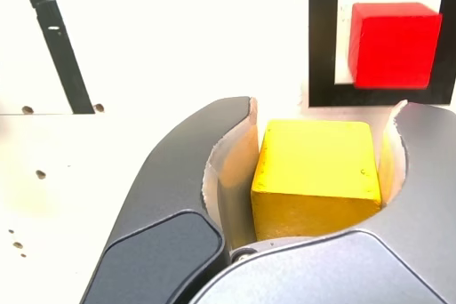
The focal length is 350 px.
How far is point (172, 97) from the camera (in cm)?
26.2
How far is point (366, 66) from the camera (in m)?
0.192
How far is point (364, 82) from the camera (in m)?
0.197
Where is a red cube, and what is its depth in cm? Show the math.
Position in the image: (395, 36)
Opposite edges: (395, 4), (395, 88)
Size in the image = 88 − 4 = 84 px
Physical size ≈ 4.8 cm
Depth = focal length × physical size ÷ size in the image = 350 × 4.8 ÷ 84 = 20.0 cm
